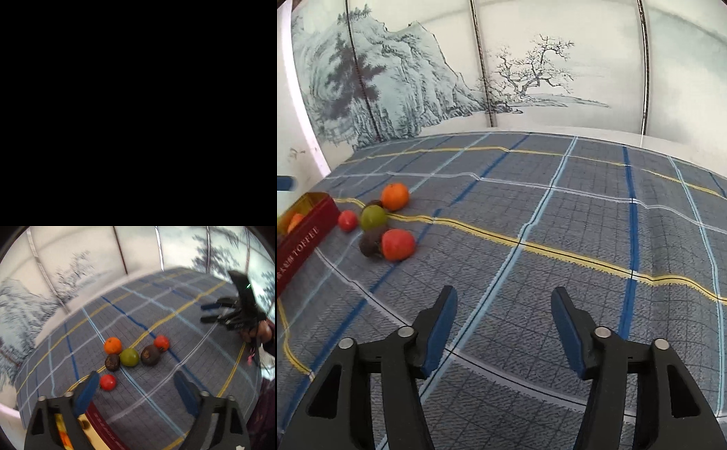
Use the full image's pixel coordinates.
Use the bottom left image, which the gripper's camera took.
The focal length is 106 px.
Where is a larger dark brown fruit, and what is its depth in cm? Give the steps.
Position in the image: (150, 355)
Edge pixels: (143, 363), (157, 348)
Span in pixels = √((157 - 143)² + (363 - 348)²) = 21 px
Actual span ≈ 4.0 cm
Depth = focal length × actual span / span in pixels = 106 × 4.0 / 21 = 20.2 cm
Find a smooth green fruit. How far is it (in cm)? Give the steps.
Position in the image: (129, 357)
Edge pixels: (119, 357), (139, 357)
Span in pixels = 139 - 119 = 20 px
Actual span ≈ 3.8 cm
Depth = focal length × actual span / span in pixels = 106 × 3.8 / 20 = 20.1 cm
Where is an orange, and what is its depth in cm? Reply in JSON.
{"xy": [112, 345], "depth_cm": 22.3}
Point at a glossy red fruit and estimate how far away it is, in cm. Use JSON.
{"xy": [161, 343], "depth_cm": 20.7}
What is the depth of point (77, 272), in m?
0.44
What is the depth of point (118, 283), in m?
0.50
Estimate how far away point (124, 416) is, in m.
0.16
